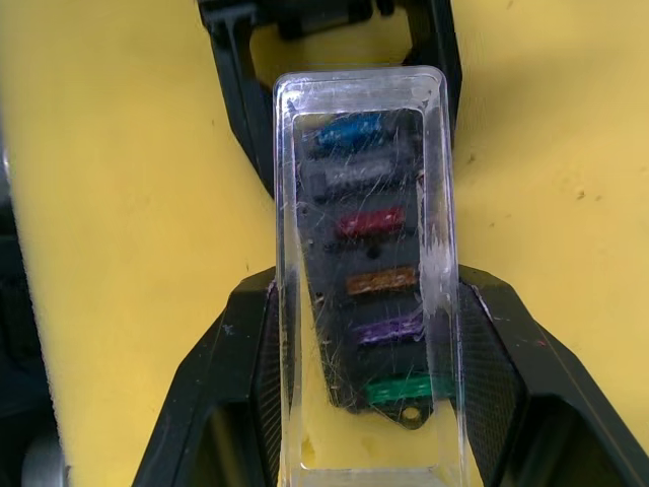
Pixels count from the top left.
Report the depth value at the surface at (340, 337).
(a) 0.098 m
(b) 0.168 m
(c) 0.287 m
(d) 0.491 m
(a)
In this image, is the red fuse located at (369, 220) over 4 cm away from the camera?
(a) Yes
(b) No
(a)
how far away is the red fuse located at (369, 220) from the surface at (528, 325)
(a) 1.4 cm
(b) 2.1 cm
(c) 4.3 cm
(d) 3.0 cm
(c)
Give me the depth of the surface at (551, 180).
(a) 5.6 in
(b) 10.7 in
(a)
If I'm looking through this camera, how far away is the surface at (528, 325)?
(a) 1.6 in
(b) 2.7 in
(b)
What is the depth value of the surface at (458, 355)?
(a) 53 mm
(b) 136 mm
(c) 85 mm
(c)
